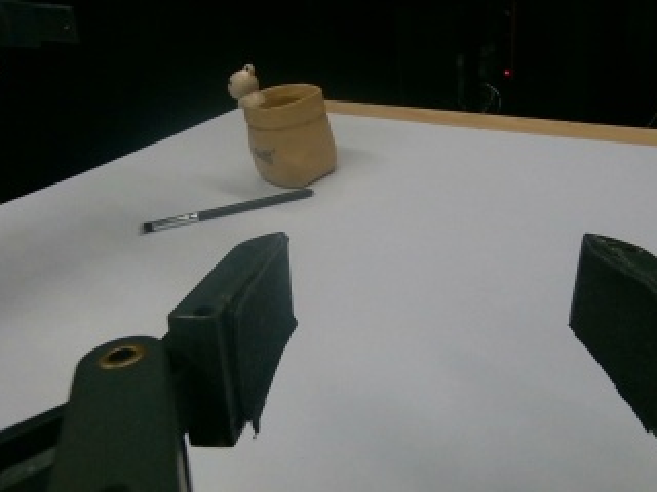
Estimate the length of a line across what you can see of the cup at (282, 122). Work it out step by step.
Actual size ≈ 7.4 cm
Edges: (248, 135), (326, 107)
Size in the image = √((326 − 248)² + (135 − 107)²) = 83 px
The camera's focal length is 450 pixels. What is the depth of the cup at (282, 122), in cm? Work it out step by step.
Depth = focal length × actual size / size in the image = 450 × 7.4 / 83 = 40.1 cm
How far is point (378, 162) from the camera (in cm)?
43.4
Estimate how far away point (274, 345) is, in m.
0.092
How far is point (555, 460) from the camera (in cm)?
17.3
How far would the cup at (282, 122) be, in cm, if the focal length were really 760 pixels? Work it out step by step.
Depth = focal length × actual size / size in the image = 760 × 7.4 / 83 = 67.8 cm
